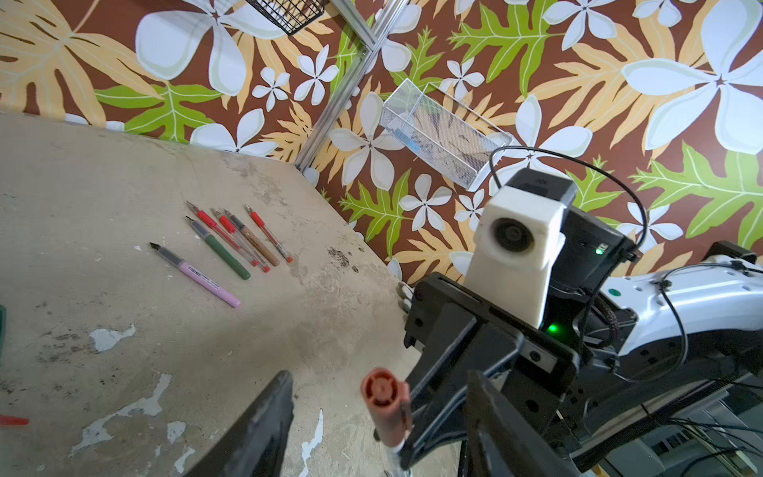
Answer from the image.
Q: What's the z-distance of the brown-capped pen located at (242, 227) from the camera?
A: 441 millimetres
Q: The gripper tips — how far from the brown cap located at (385, 393)?
A: 14 millimetres
Q: Lateral shift needed to align the end effector with the brown-capped pen located at (242, 227)?
A: Left 226 millimetres
